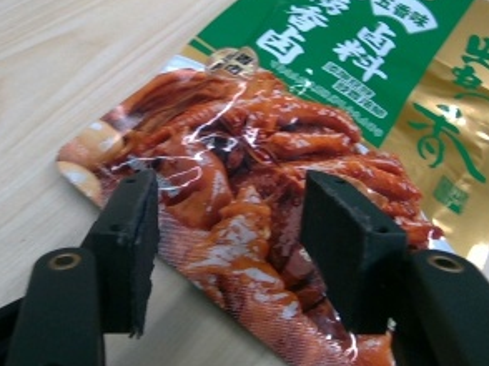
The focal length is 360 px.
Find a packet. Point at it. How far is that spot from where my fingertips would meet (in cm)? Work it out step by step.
Where the fingertips would meet: pixel (230, 200), depth ≈ 11.4 cm
Packet: pixel (398, 50), depth ≈ 19.5 cm
Forward = object depth - fingertip depth = 19.5 - 11.4 = 8.1 cm
Right of the fingertips ≈ 9.8 cm
Down from the fingertips ≈ -7.6 cm
Straight-line distance = sqrt(forward^2 + right^2 + down^2) = sqrt(8.1^2 + 9.8^2 + (-7.6)^2) = 14.8 cm
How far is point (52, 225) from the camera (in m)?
0.143
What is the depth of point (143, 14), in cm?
20.1
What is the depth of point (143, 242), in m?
0.082
